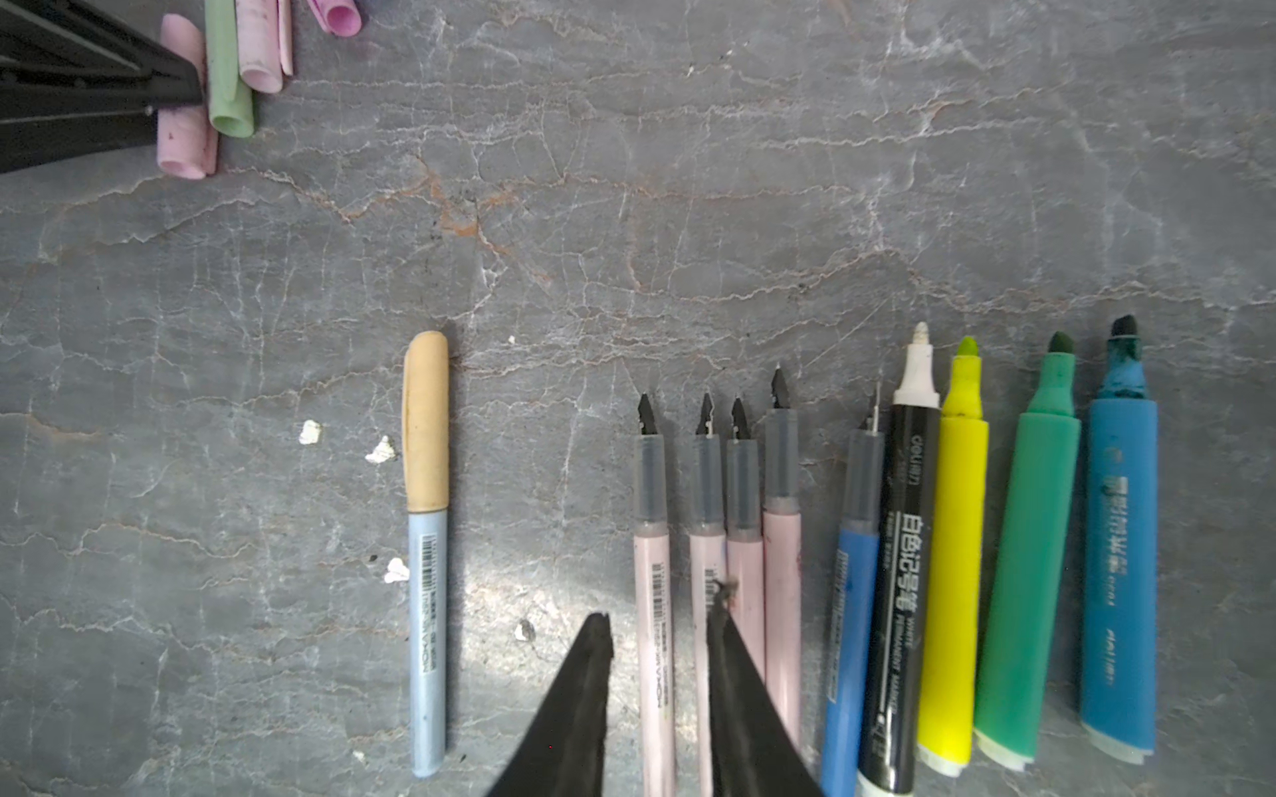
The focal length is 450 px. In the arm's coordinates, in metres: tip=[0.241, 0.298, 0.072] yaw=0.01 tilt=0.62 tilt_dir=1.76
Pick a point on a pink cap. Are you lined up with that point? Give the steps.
Pink cap: at (188, 137)
Spot straight below the gripper: (669, 575)
Error right in the picture ≈ -0.185 m
Error up in the picture ≈ 0.150 m
Picture right, in the arm's axes = (cos(yaw), sin(yaw)) = (cos(0.01), sin(0.01)) = (1.000, 0.010)
Picture up, in the arm's axes = (-sin(yaw), cos(yaw)) = (-0.010, 1.000)
Move = error right · picture right + error up · picture up = -0.185 · (1.000, 0.010) + 0.150 · (-0.010, 1.000) = (-0.186, 0.148) m
New position = tip + move = (0.241, 0.298) + (-0.186, 0.148) = (0.055, 0.446) m
Length of the move = √((-0.186)² + 0.148²) = 0.238 m
Lined up (within 0.02 m)? 0.238 ≥ 0.02, so no
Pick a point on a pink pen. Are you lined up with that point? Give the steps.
Pink pen: at (781, 519)
Spot straight below the gripper: (669, 575)
Error right in the picture ≈ 0.035 m
Error up in the picture ≈ 0.017 m
Picture right, in the arm's axes = (cos(yaw), sin(yaw)) = (cos(0.01), sin(0.01)) = (1.000, 0.010)
Picture up, in the arm's axes = (-sin(yaw), cos(yaw)) = (-0.010, 1.000)
Move = error right · picture right + error up · picture up = 0.035 · (1.000, 0.010) + 0.017 · (-0.010, 1.000) = (0.035, 0.017) m
New position = tip + move = (0.241, 0.298) + (0.035, 0.017) = (0.276, 0.315) m
Length of the move = √(0.035² + 0.017²) = 0.039 m
Lined up (within 0.02 m)? 0.039 ≥ 0.02, so no
